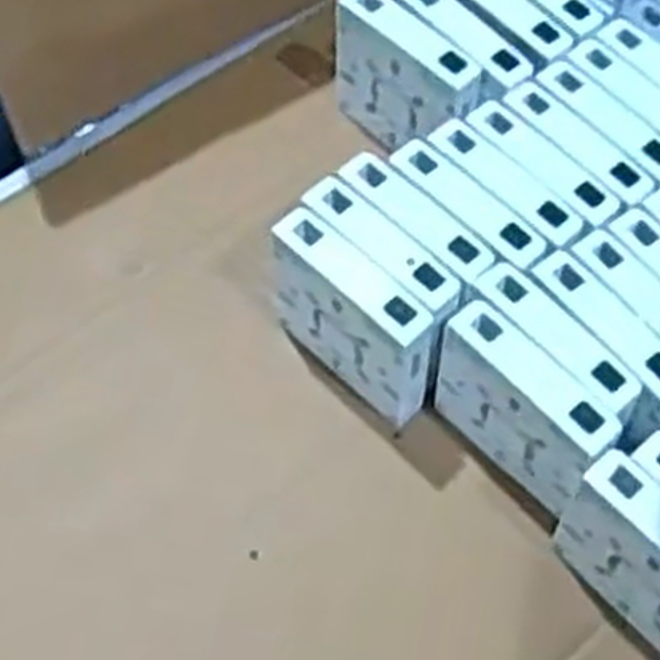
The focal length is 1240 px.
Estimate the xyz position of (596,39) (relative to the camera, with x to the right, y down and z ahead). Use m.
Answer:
(0.135, -0.147, 0.618)

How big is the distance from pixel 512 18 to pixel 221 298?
0.21 m

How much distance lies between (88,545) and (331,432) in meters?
0.13

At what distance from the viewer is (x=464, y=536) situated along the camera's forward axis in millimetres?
581

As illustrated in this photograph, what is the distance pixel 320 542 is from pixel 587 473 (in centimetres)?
15.0

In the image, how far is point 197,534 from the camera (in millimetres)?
612

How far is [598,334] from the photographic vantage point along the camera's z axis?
536 millimetres

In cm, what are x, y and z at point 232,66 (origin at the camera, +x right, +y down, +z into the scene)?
(-5.8, -15.7, 73.4)

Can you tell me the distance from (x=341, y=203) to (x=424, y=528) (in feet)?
0.52

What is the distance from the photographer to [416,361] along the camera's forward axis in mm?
561

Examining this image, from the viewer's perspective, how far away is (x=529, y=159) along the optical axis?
581 millimetres

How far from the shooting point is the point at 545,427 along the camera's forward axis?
52.9cm

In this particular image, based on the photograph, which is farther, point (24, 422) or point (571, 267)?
point (24, 422)

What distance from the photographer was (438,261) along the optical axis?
0.55 m

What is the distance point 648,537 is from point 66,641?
275mm

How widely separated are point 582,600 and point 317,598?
12.3 cm

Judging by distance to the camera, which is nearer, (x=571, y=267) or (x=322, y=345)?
(x=571, y=267)

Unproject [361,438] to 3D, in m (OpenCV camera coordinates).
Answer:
(0.016, 0.053, 0.610)

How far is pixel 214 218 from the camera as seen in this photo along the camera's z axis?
0.67m

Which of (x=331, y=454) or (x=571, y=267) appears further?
(x=331, y=454)

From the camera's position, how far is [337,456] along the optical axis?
0.61 meters
